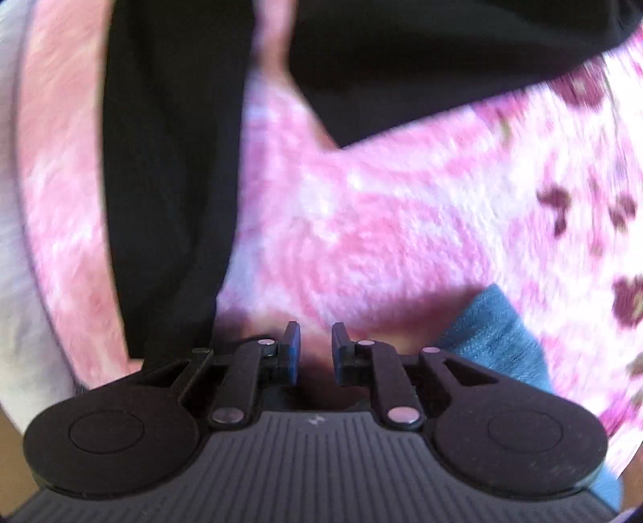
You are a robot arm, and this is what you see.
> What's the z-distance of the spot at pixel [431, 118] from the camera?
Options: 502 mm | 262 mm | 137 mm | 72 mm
137 mm
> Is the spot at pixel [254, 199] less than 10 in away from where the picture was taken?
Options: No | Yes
Yes
